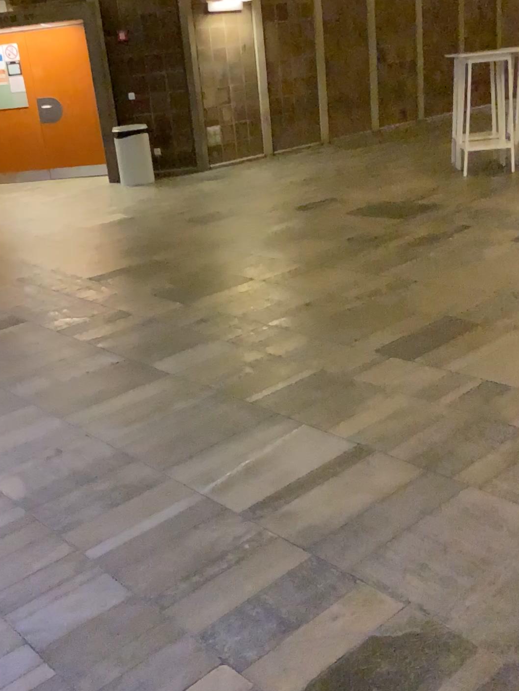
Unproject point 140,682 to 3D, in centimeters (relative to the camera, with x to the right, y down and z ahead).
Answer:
(-28, 80, 185)

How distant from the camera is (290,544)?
233 cm

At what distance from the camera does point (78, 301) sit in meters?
4.91

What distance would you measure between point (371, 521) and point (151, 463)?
87cm

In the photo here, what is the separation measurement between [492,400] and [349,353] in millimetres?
807

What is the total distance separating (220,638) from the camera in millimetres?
1971

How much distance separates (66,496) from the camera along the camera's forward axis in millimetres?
2691

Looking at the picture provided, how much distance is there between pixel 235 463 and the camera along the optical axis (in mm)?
2810

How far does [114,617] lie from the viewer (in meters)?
2.09

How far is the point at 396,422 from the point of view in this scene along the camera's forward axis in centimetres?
300

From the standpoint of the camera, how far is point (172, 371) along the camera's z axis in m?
3.68

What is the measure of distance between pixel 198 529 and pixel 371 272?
9.09 feet

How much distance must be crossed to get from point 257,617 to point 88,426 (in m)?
1.40

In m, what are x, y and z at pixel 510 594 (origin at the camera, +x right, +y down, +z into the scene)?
(0.64, 0.64, 2.03)

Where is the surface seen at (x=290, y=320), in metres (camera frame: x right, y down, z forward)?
(0.17, -0.14, 4.22)

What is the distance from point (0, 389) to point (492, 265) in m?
2.93

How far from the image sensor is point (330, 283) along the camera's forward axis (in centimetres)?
474

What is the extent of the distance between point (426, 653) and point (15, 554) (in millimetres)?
1259
